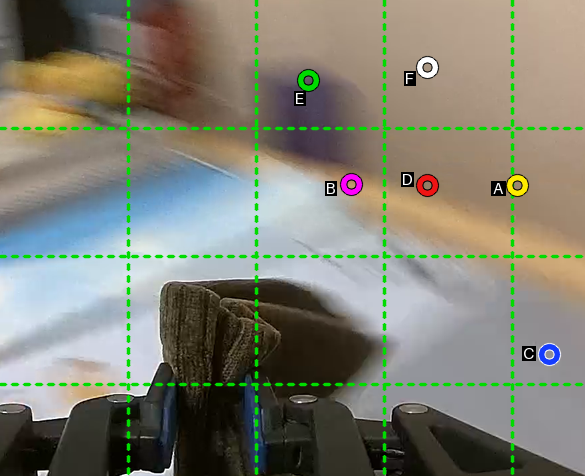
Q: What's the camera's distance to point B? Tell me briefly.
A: About 37.0 inches from the camera.
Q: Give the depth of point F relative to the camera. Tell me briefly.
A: Around 46.2 inches.
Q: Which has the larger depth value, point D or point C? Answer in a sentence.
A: My answer is point D.
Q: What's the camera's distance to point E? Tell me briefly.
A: About 53.6 inches.
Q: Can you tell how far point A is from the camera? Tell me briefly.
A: Around 43.1 inches.
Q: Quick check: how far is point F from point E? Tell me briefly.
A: Around 13.7 inches.
